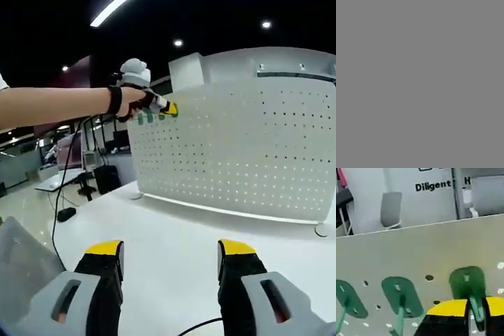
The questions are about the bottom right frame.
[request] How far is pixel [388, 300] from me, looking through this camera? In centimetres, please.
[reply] 13.5 cm
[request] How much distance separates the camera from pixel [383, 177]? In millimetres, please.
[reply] 2136 mm
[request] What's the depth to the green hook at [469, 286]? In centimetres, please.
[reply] 12.0 cm
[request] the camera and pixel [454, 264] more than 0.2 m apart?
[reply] no
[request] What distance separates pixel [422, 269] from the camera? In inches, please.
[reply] 4.6 in
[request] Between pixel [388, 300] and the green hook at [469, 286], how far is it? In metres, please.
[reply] 0.066 m
